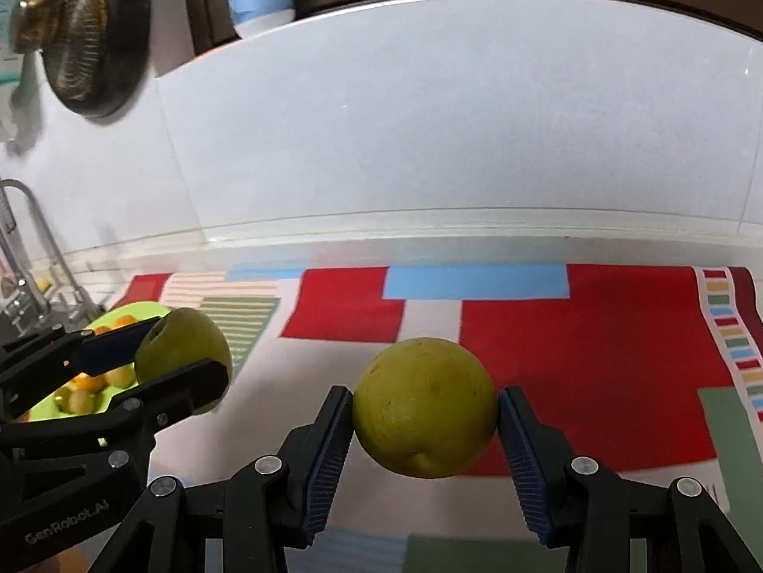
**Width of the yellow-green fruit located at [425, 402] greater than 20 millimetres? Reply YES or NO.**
YES

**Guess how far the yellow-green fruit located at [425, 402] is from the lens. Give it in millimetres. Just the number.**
101

